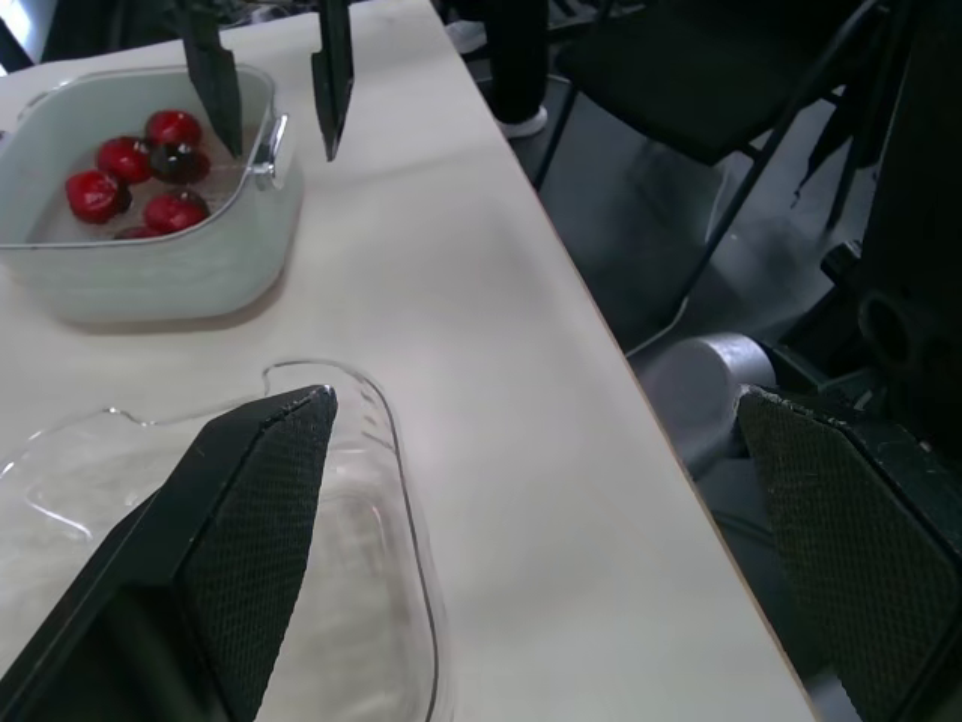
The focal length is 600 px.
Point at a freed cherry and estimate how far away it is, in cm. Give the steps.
Location: (122, 157)
Edge pixels: (124, 136), (124, 181)
Span in the image = 181 − 136 = 45 px
True span ≈ 2.8 cm
Distance from the camera = focal length × true span ÷ span in the image = 600 × 2.8 ÷ 45 = 37.3 cm
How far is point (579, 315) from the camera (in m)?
0.33
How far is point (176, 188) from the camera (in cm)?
32.5
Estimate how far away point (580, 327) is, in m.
0.33
